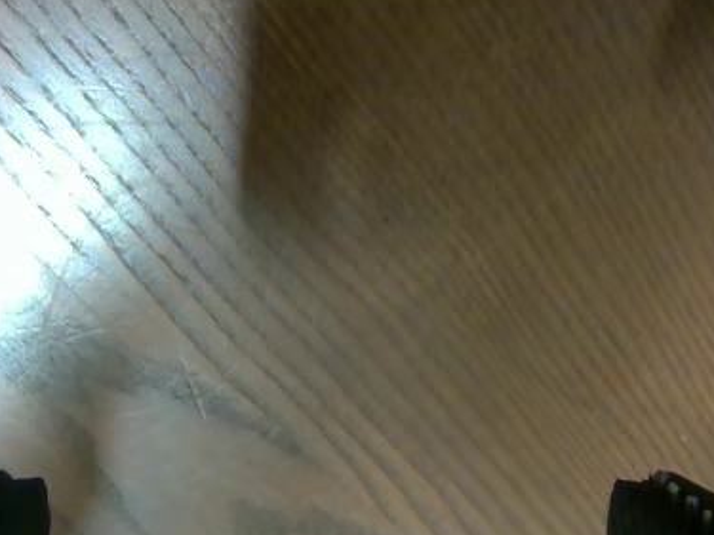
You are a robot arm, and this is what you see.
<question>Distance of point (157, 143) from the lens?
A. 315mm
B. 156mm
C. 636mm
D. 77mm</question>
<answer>B</answer>
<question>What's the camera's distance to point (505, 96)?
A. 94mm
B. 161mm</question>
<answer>B</answer>
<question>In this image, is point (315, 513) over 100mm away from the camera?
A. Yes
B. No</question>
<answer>A</answer>
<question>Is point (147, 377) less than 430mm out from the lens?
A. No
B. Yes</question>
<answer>B</answer>
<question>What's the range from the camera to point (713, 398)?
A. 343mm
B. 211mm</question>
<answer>B</answer>
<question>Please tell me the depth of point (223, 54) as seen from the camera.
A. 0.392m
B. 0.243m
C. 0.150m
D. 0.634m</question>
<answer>C</answer>
